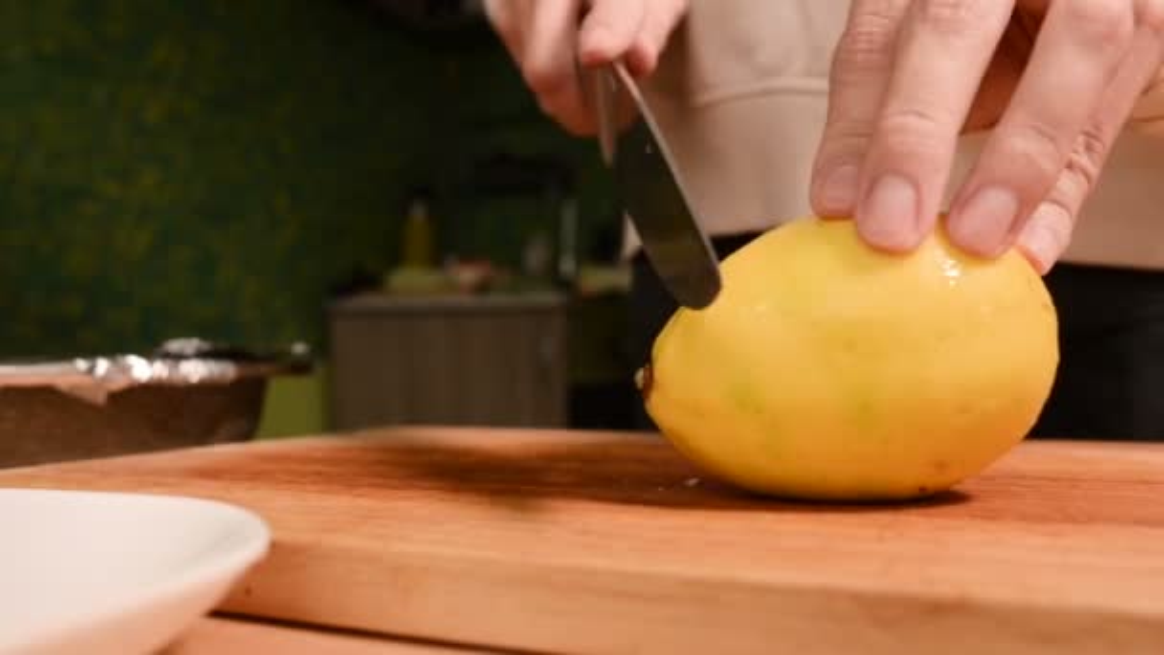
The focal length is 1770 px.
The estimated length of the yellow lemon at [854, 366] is 0.092 meters.
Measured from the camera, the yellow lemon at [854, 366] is 0.382 meters away.
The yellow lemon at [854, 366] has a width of 0.061 meters.
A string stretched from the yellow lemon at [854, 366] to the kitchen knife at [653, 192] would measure 0.063 meters.
